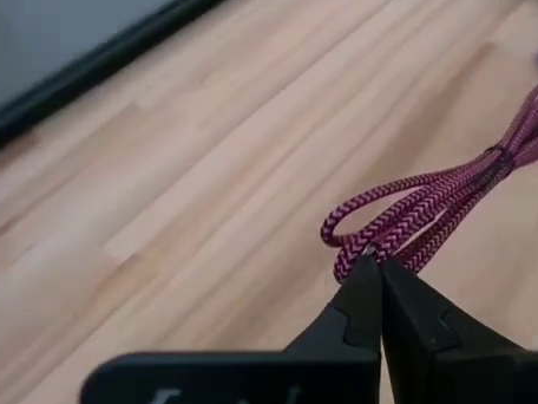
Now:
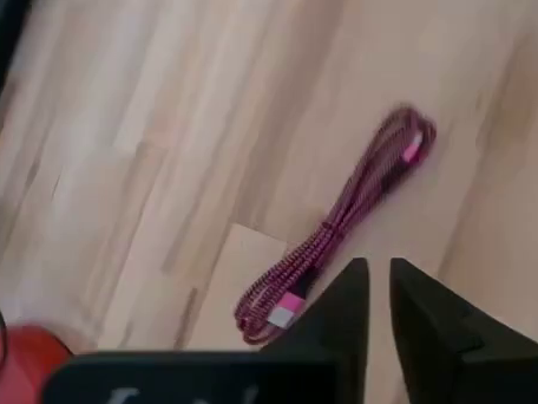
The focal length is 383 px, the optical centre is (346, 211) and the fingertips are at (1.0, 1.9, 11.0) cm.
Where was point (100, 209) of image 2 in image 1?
[60, 299]
